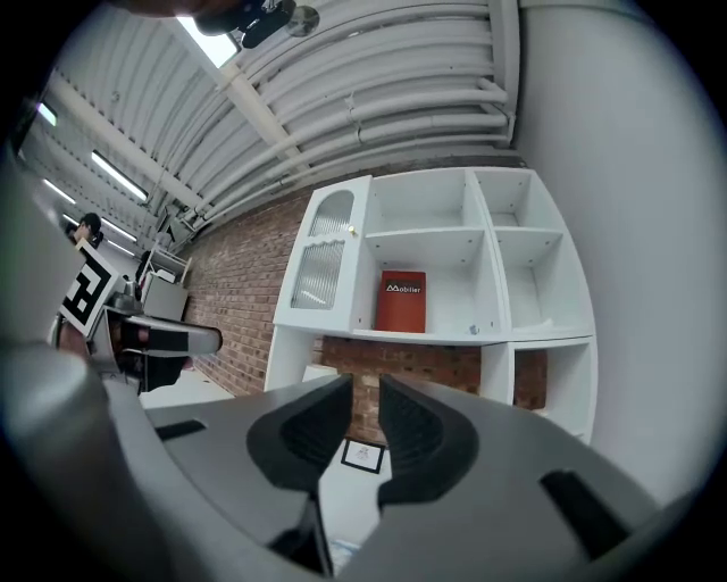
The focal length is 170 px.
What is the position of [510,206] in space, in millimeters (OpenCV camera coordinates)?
(677, -395, 625)

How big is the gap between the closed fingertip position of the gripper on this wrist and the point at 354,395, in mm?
712

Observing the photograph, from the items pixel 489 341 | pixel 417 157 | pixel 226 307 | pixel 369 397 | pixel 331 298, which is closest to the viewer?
pixel 489 341

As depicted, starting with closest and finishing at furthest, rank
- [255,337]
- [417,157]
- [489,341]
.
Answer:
1. [489,341]
2. [255,337]
3. [417,157]

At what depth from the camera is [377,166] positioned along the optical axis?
1209 millimetres

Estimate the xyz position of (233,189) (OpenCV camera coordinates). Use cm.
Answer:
(-153.1, -114.9, 150.1)

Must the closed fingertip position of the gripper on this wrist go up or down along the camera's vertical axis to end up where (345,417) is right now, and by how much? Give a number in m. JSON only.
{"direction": "down", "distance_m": 0.032}

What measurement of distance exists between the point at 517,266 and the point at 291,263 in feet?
2.98

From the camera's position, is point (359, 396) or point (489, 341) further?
point (359, 396)

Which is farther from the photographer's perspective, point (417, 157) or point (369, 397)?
point (417, 157)

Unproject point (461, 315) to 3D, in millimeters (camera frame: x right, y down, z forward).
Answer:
(356, 97, 598)

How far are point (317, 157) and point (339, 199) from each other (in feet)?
2.79

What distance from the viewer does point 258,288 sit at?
3.738 feet

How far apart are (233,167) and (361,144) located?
171.5 cm

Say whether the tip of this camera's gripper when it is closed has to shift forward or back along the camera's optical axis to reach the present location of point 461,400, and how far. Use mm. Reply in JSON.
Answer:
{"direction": "back", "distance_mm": 42}

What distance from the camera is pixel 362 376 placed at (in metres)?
0.70

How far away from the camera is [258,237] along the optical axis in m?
1.40

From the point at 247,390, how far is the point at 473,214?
152.0 cm

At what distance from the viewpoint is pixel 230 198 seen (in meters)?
1.51

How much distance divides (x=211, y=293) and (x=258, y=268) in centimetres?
77.5

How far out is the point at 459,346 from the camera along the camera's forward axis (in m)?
0.62

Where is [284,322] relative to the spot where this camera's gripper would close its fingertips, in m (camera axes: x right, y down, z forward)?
(-0.269, 0.056, 0.428)

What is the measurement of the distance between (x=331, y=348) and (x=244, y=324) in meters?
0.75

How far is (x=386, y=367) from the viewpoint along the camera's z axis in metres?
0.69

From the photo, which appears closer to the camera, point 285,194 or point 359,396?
point 359,396

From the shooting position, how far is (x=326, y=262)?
22.44 inches

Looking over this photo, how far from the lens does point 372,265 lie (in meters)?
0.63
